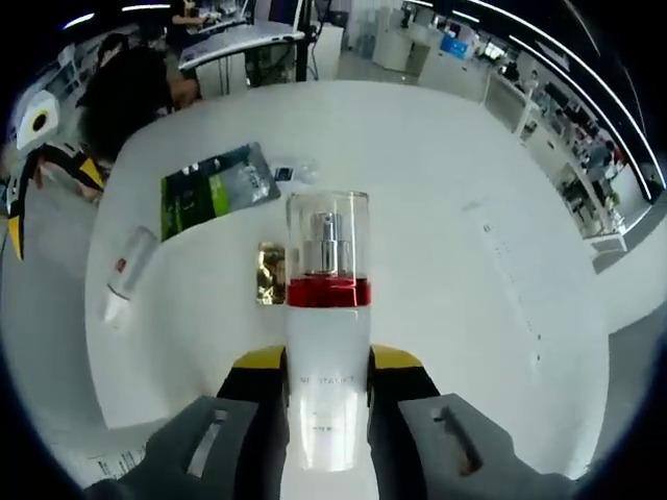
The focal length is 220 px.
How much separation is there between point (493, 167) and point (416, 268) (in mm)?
362

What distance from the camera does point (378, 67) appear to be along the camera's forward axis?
96.91 inches

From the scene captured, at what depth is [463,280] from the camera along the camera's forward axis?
9.19 inches

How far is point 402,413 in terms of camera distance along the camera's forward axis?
54mm

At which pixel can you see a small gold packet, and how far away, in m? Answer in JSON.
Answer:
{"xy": [272, 273], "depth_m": 0.212}

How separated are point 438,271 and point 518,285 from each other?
16.2cm

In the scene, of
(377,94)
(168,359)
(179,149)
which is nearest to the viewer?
(168,359)

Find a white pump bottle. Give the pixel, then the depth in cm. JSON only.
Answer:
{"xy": [328, 313], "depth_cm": 8.6}

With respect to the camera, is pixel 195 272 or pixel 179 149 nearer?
pixel 195 272

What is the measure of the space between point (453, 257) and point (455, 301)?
0.186 ft

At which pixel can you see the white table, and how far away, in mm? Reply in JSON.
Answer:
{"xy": [438, 177], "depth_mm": 308}

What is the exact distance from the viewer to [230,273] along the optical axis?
0.207 metres

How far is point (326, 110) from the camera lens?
0.356 m

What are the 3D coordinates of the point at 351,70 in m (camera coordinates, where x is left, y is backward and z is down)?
(-0.292, -2.215, -2.425)

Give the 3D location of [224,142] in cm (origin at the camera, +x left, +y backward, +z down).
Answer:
(16.7, -29.2, -17.4)

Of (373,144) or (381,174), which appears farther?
(373,144)

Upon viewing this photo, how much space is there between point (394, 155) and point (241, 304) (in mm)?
299

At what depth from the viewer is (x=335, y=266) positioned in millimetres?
86

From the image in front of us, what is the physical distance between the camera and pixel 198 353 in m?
0.167

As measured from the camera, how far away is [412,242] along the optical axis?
0.812 feet
